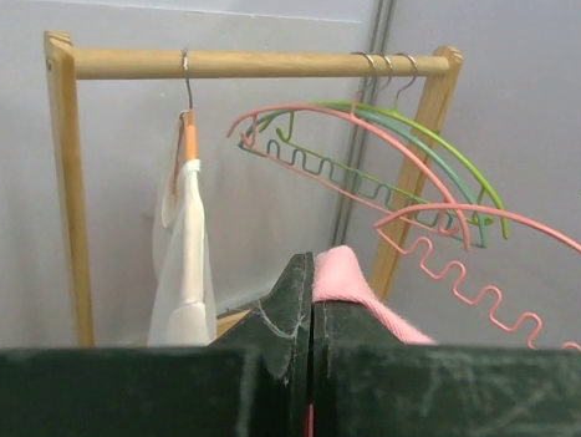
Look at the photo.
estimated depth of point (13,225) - 69.0 cm
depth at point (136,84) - 71.3 cm
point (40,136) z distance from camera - 66.2 cm
